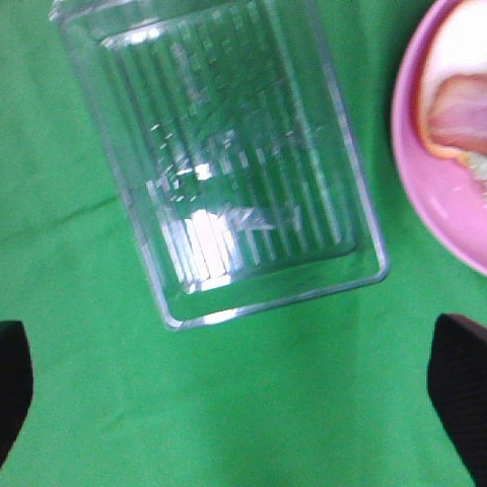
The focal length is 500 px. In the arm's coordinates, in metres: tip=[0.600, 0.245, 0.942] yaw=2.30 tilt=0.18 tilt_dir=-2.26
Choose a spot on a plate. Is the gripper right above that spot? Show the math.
Plate: pixel (485, 238)
Spot straight below the gripper: (232, 211)
Offset right in the picture ≈ 0.156 m
Offset up in the picture ≈ -0.012 m
Picture right, in the arm's axes = (cos(yaw), sin(yaw)) = (cos(2.30), sin(2.30)) = (-0.666, 0.746)
Picture up, in the arm's axes = (-sin(yaw), cos(yaw)) = (-0.746, -0.666)
Move = offset right × picture right + offset up × picture up = 0.156 × (-0.666, 0.746) + (-0.012) × (-0.746, -0.666) = (-0.095, 0.124) m
Goal = tip + move = (0.600, 0.245) + (-0.095, 0.124) = (0.505, 0.369) m
Distance to move = √((-0.095)² + 0.124²) = 0.156 m
Lined up (within 0.02 m)? 0.156 ≥ 0.02, so no
